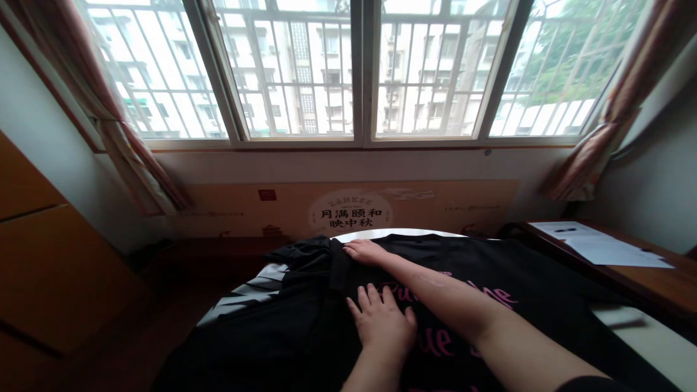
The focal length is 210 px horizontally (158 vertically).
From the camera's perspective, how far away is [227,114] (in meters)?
1.149

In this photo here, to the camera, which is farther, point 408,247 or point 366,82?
point 366,82

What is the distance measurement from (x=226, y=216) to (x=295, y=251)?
1207mm

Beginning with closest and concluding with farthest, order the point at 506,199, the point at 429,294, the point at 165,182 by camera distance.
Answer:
the point at 429,294 → the point at 165,182 → the point at 506,199

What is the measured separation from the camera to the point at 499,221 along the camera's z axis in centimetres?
149.6

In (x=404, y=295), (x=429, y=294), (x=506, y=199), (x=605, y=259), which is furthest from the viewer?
(x=506, y=199)

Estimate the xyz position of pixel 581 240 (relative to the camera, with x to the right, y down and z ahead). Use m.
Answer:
(1.200, 0.306, 0.986)

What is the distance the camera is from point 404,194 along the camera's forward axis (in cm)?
137.4

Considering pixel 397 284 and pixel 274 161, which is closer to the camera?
pixel 397 284

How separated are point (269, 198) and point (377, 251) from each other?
3.570ft

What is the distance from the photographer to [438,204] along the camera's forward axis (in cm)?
141.2

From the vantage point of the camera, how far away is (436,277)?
34.3 cm

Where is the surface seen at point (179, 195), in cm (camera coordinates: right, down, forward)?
(-106.1, 0.4, 133.7)

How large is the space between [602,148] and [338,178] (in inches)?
60.45

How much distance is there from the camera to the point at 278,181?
1.320 metres

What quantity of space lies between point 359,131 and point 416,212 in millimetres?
809

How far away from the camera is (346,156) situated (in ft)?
4.190

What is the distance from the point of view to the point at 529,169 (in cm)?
131.7

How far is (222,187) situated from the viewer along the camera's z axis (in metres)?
1.347

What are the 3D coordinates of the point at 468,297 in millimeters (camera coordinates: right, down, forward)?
(174, 194, 277)

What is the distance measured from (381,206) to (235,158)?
3.269 ft

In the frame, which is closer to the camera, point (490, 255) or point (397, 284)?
point (397, 284)

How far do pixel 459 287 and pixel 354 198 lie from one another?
1089mm
